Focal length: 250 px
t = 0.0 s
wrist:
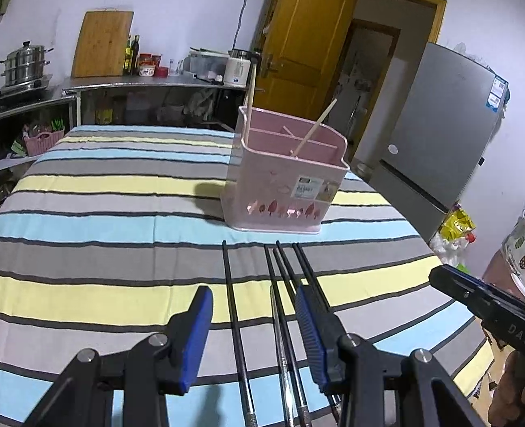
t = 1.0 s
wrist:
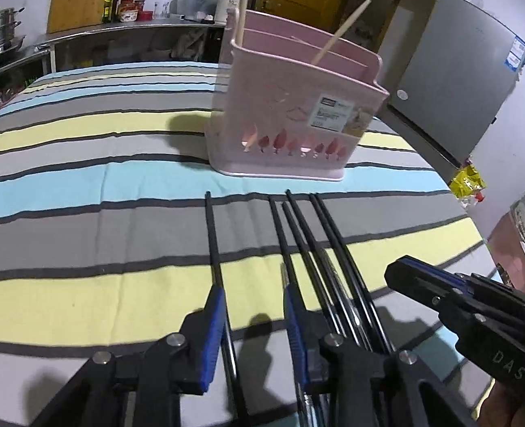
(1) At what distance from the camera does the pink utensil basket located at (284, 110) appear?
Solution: 0.185 metres.
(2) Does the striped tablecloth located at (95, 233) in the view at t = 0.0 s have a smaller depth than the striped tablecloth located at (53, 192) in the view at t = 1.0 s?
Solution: No.
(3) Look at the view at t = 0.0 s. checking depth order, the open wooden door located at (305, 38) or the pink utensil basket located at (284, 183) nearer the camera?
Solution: The pink utensil basket.
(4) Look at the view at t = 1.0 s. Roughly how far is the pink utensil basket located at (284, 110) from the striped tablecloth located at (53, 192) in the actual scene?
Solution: 0.199 metres.
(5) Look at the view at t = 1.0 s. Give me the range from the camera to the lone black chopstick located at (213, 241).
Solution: 0.165 metres.
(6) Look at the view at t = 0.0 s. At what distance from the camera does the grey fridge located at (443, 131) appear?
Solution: 0.942 metres.
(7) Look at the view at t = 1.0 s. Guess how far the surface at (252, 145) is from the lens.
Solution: 0.205 metres.
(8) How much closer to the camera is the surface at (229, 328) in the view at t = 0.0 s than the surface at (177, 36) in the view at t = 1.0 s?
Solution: 0.982 metres.
